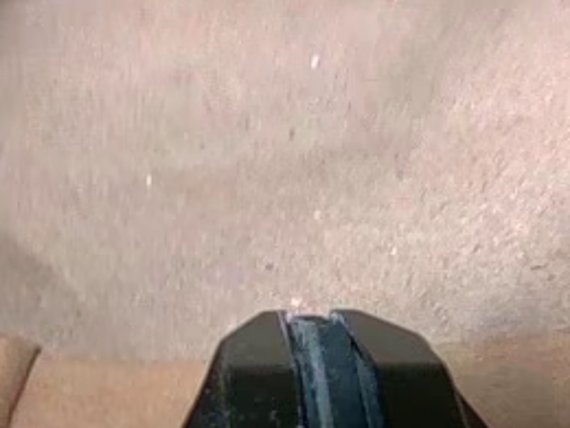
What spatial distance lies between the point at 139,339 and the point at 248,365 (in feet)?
0.149

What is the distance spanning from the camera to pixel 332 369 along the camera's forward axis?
3.03 inches

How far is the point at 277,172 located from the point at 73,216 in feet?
0.110

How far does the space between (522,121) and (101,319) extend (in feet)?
0.230

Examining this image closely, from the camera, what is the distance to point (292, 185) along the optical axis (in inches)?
5.48

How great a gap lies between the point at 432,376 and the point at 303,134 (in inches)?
2.92

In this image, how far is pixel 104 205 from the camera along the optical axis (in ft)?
0.448

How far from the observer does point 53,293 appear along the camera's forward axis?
125mm

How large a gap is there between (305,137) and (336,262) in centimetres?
2.9

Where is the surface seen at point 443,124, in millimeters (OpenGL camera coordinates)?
(25, 14, -139)

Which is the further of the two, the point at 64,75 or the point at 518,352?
the point at 64,75

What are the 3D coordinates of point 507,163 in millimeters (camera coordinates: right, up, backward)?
(33, 7, -132)

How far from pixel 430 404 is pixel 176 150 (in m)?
0.084

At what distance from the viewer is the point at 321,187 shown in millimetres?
137

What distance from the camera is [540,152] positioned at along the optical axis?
132 mm

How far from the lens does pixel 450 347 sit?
0.364 feet

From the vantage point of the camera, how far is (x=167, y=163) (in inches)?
5.68

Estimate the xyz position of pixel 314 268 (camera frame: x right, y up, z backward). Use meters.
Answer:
(0.004, -0.008, -0.123)

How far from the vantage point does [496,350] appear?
0.359ft
